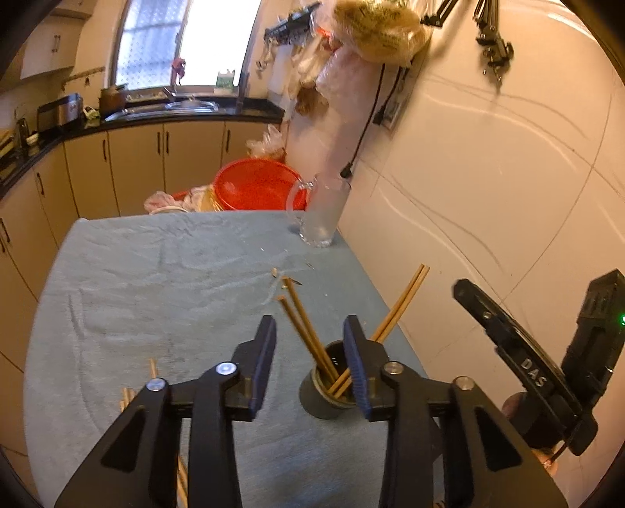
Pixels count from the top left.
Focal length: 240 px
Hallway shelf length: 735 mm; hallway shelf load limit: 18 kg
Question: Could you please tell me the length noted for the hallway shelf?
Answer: 735 mm

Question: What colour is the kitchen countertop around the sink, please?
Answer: Black

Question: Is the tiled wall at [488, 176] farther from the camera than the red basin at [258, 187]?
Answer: No

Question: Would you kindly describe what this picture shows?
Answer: A black gripper reaches over a cloth-covered table towards a small dark cup of wooden chopsticks, with a clear mug, a red basin and kitchen cabinets beyond.

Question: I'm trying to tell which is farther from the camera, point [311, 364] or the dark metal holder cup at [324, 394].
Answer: point [311, 364]

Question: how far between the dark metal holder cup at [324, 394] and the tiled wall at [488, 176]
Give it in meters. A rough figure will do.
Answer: 0.44

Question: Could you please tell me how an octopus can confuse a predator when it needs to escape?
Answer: It can squirt out a cloud of dark ink.

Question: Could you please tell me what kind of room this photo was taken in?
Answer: A kitchen

